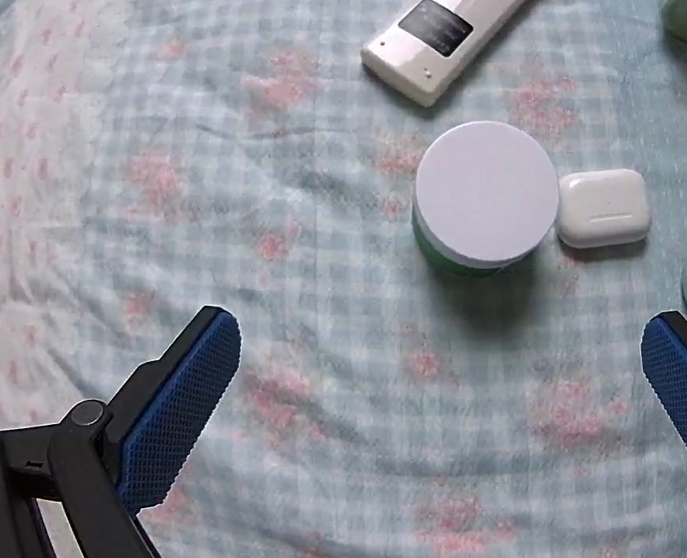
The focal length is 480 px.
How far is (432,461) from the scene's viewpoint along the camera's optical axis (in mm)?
246

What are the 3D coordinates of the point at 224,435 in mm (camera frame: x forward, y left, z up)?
(263, 71, -92)

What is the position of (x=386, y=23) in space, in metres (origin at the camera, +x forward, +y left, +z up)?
(0.264, -0.022, 0.155)

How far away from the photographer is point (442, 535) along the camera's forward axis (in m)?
0.238

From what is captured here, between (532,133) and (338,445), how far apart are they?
0.214m

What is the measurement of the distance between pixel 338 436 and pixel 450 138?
0.548 ft

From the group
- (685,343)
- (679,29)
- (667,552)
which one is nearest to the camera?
(685,343)

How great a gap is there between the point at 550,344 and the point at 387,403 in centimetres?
9.4

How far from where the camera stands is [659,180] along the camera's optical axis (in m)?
0.245

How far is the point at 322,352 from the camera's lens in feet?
0.862

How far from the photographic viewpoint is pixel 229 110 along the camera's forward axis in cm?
29.1

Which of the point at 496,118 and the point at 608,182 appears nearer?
the point at 608,182

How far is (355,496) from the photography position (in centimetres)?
24.9

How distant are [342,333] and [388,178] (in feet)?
0.300

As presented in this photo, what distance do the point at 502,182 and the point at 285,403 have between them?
164 mm

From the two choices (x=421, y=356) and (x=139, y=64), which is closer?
(x=421, y=356)

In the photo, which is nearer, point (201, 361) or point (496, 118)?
point (201, 361)

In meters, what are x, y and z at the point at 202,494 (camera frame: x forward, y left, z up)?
(0.261, 0.089, -0.131)

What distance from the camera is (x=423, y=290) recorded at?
10.23 inches

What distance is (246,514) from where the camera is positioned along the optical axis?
255 mm

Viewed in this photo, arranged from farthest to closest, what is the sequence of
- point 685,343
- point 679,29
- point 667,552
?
point 679,29 > point 667,552 > point 685,343

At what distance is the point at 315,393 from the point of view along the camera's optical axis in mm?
260

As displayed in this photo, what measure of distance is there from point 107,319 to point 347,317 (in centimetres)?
15.6
